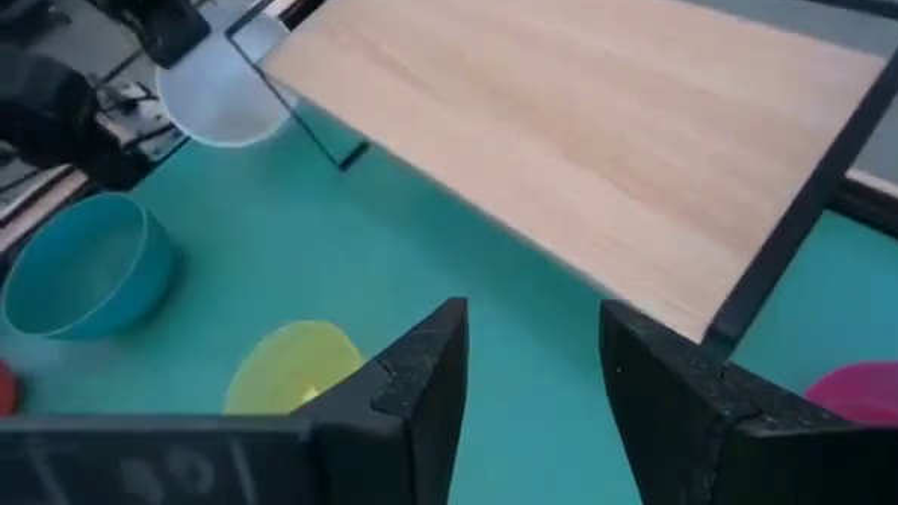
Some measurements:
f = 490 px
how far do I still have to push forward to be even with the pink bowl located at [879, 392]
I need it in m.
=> 0.156 m
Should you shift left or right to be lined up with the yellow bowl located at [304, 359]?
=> Left
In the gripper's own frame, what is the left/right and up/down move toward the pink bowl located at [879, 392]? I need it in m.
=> Right by 0.234 m, down by 0.144 m
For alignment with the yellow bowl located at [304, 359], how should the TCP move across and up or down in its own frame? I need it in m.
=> Left by 0.166 m, down by 0.185 m
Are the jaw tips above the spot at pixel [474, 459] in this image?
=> Yes
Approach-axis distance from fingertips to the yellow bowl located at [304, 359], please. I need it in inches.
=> 9.9 in
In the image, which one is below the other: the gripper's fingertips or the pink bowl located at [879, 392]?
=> The pink bowl located at [879, 392]
